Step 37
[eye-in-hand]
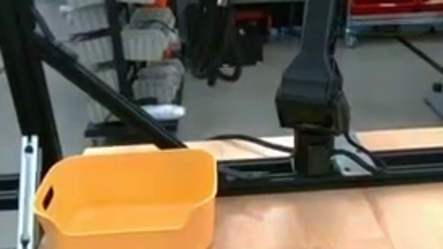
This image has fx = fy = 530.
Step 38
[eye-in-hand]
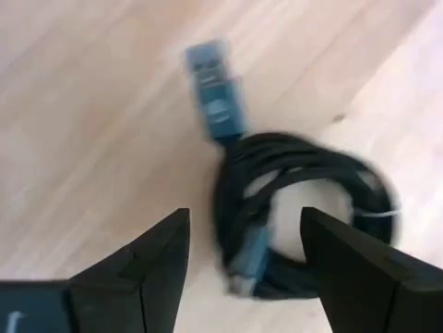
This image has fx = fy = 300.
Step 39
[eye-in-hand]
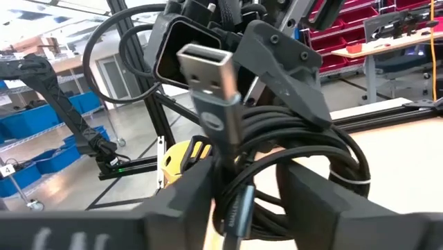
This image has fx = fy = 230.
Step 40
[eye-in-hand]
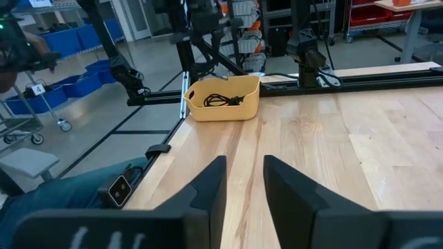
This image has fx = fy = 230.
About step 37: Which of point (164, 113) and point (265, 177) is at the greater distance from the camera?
The more distant is point (164, 113).

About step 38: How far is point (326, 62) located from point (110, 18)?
My estimate is 0.09 m.

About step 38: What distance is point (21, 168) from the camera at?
Depth: 0.09 m.

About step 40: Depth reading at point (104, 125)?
Point (104, 125) sits about 2.61 m away.

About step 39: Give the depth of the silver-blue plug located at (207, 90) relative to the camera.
It's roughly 0.07 m from the lens.

